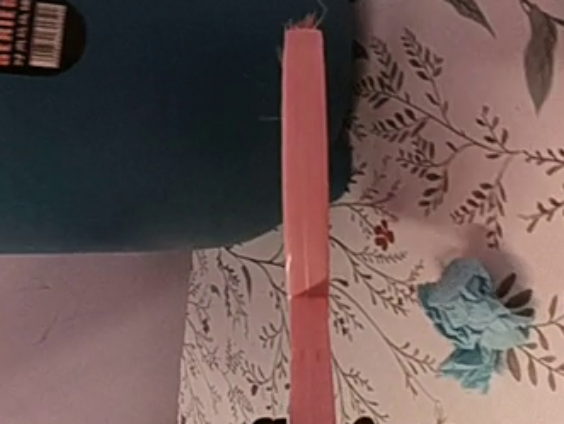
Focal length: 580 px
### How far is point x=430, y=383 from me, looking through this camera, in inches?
9.3

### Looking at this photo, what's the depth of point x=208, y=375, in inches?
18.6

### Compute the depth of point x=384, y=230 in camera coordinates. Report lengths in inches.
10.6

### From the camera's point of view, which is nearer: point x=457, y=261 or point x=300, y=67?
point x=300, y=67

